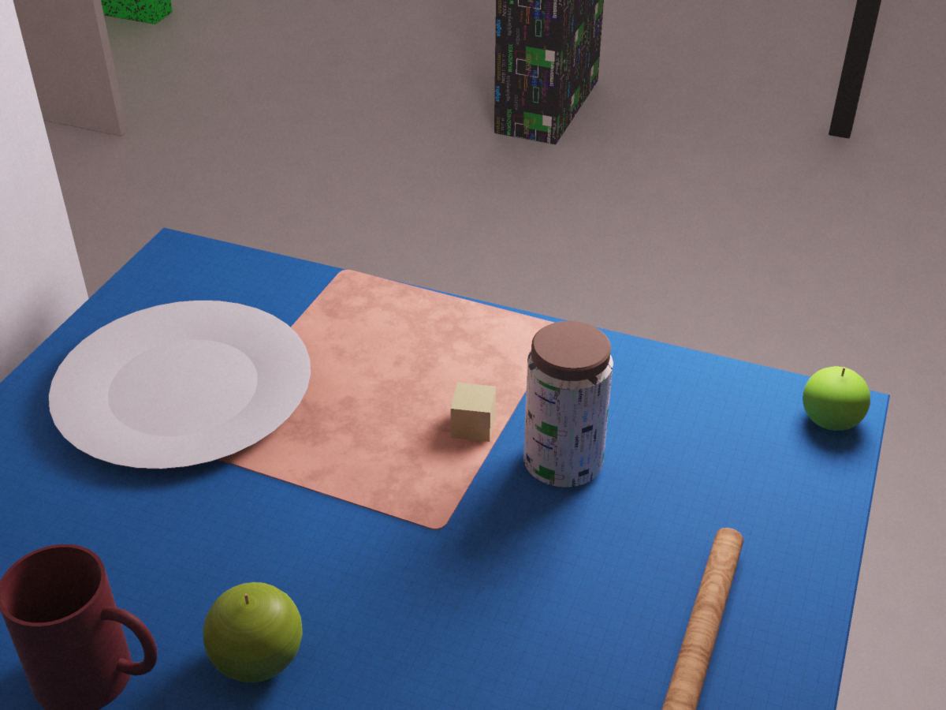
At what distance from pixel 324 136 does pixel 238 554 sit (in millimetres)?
2332

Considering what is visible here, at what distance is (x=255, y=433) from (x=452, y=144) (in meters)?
2.161

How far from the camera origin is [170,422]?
1.184 m

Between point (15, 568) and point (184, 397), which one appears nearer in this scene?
point (15, 568)

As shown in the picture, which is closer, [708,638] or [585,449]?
[708,638]

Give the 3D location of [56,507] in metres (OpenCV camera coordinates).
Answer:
(-0.385, 0.141, 1.103)

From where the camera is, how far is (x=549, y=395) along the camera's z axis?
1050 millimetres

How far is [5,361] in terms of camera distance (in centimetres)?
148.3

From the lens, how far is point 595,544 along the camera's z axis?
3.506 feet

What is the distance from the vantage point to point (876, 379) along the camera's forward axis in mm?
2467

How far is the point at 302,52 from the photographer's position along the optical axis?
11.973ft

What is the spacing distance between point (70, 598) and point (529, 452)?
1.379 ft

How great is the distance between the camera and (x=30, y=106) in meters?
1.418

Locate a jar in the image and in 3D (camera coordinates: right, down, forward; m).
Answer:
(567, 403), at (0.083, 0.043, 1.049)

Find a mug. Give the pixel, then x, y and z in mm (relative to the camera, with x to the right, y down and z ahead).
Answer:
(78, 642), at (-292, 213, 884)

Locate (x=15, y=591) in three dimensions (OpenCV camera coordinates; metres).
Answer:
(-0.349, 0.180, 0.911)

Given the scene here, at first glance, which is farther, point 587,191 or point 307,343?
point 587,191

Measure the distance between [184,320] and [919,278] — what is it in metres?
1.975

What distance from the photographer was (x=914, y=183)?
10.052 feet
